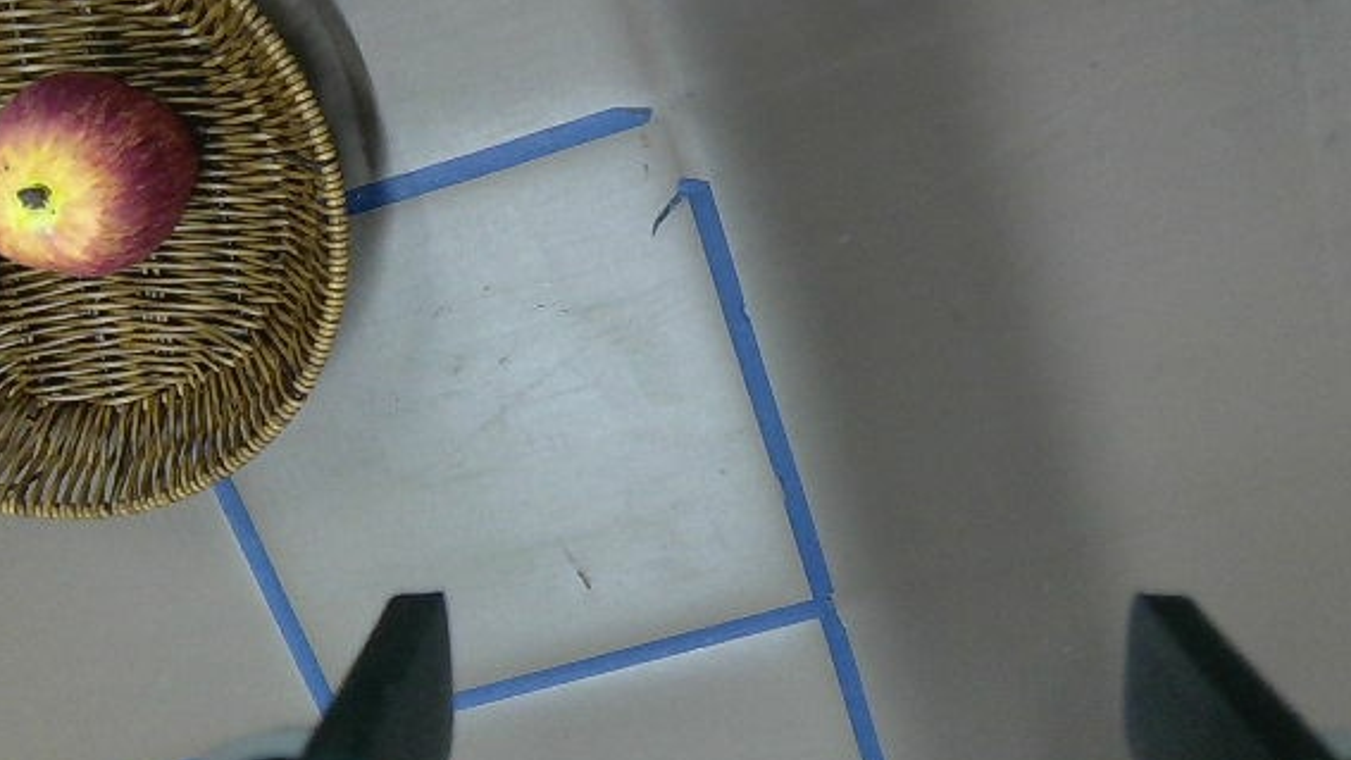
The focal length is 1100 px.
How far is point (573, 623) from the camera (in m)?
0.491
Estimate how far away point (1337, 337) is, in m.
0.450
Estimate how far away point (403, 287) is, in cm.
44.7
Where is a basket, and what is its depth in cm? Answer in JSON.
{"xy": [113, 394], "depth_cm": 45.5}
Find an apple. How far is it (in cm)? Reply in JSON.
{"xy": [82, 179], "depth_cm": 37.0}
